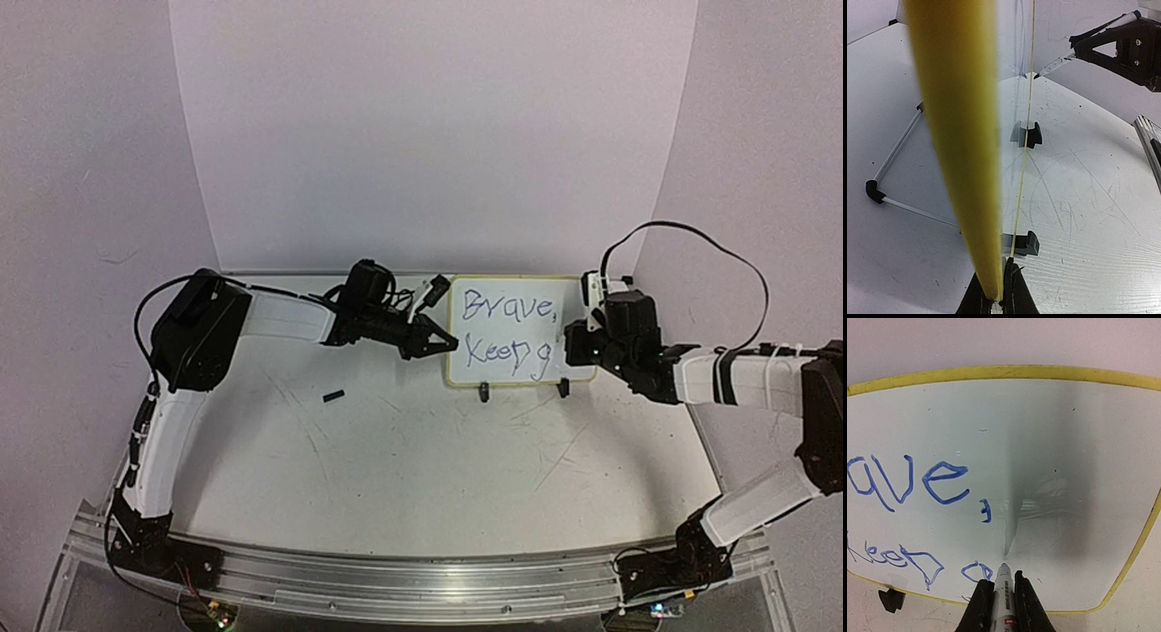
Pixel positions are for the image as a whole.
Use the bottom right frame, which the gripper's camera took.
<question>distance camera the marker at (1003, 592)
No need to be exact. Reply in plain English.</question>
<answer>Relative to the camera, the marker at (1003, 592) sits at a depth of 0.08 m.</answer>
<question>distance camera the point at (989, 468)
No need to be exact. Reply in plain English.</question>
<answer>Relative to the camera, the point at (989, 468) sits at a depth of 0.11 m.</answer>
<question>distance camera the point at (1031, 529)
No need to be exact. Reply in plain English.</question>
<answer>Relative to the camera, the point at (1031, 529) sits at a depth of 0.13 m.</answer>
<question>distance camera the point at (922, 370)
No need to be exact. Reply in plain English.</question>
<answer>Relative to the camera, the point at (922, 370) sits at a depth of 0.45 m.</answer>
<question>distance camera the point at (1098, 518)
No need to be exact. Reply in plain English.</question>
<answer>Relative to the camera, the point at (1098, 518) sits at a depth of 0.12 m.</answer>
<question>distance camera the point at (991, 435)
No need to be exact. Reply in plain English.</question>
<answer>Relative to the camera, the point at (991, 435) sits at a depth of 0.10 m.</answer>
